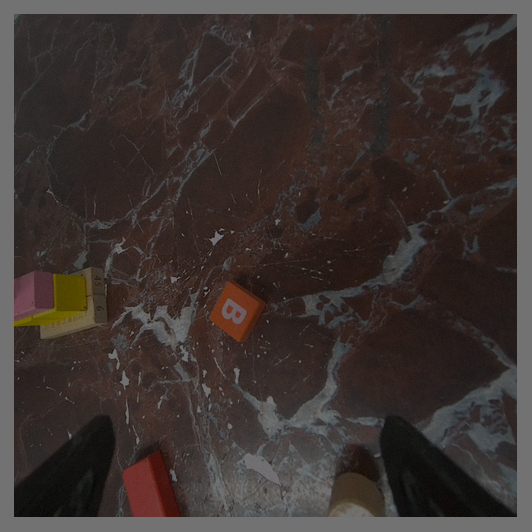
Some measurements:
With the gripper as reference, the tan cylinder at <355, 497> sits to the right.
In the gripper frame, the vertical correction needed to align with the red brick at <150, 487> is 14 cm down.
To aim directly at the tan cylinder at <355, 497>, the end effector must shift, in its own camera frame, down.
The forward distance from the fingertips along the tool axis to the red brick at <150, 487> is 6 cm.
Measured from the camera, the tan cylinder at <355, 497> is 15 cm away.
